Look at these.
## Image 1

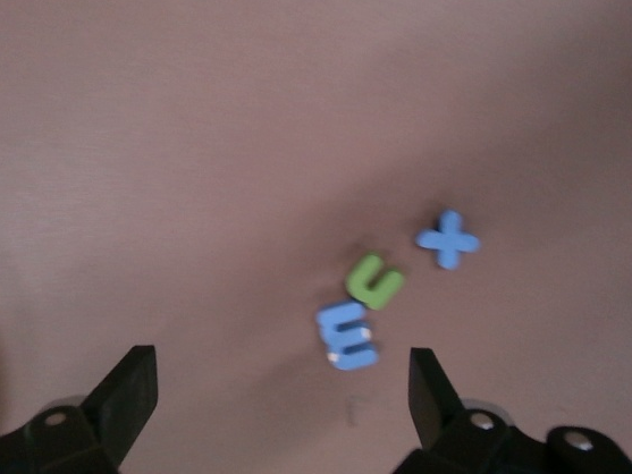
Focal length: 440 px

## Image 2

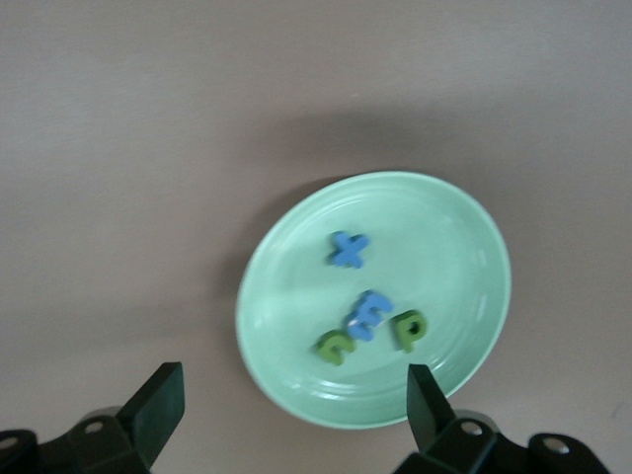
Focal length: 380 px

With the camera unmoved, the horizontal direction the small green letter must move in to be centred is left.
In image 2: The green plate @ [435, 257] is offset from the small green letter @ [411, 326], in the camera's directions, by 15 millimeters to the right, 56 millimeters up and 14 millimeters back.
